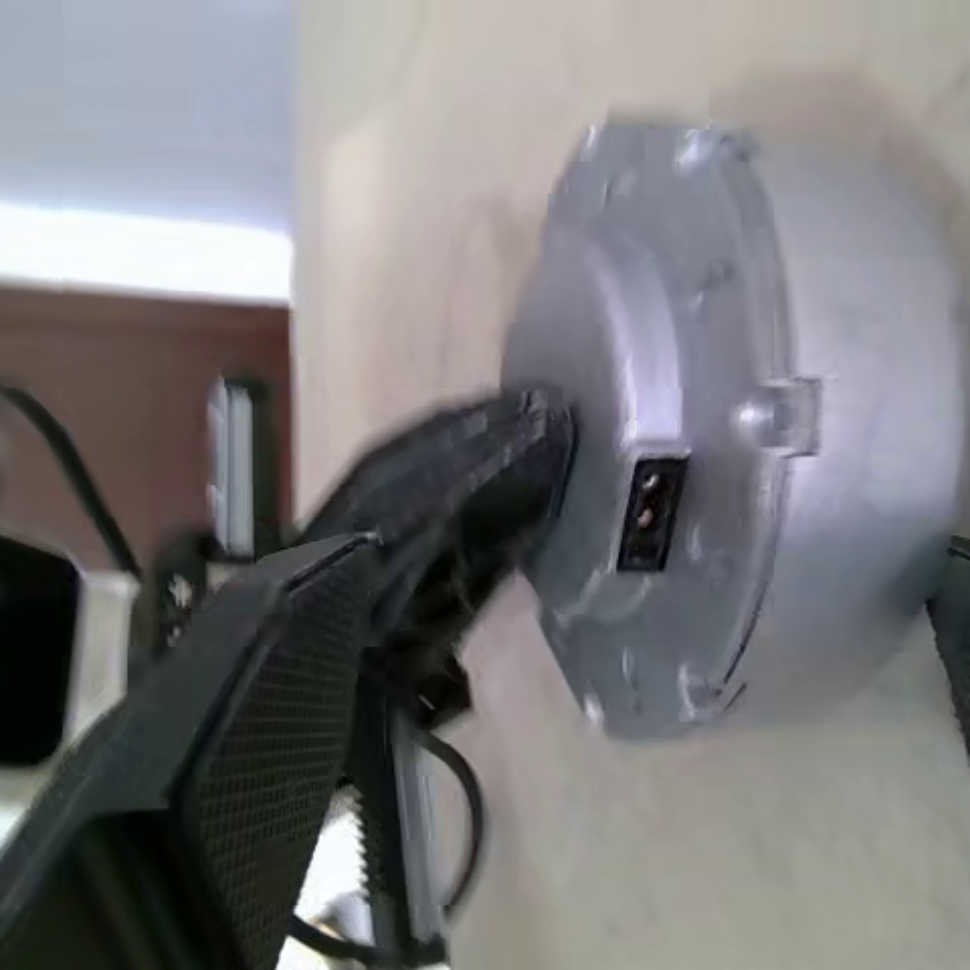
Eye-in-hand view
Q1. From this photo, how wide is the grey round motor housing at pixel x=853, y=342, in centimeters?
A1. approximately 5.0 cm

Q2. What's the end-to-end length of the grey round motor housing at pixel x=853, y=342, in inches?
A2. approximately 2.8 in

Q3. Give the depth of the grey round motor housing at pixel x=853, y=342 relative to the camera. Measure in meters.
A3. approximately 0.081 m

